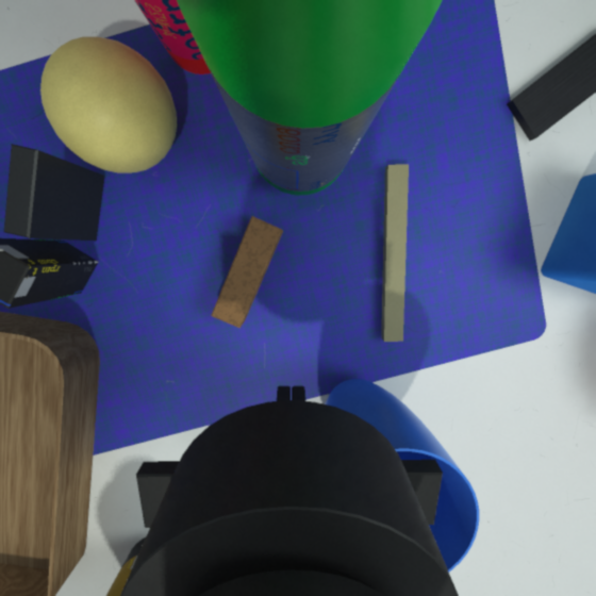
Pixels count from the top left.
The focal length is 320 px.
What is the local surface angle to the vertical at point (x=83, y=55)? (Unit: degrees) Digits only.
67

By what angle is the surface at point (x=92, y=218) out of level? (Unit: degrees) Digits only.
90

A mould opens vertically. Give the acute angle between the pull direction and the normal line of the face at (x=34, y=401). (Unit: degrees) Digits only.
0

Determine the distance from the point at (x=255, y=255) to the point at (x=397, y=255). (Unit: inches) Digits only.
3

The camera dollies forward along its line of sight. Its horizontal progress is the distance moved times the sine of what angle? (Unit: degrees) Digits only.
9

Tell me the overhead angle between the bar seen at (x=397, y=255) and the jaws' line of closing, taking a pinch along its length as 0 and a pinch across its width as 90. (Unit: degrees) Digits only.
89

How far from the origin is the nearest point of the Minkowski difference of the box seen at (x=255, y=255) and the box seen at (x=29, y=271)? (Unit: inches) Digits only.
3

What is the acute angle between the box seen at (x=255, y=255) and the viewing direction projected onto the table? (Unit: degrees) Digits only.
26

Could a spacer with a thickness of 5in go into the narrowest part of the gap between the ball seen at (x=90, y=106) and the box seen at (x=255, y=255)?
no

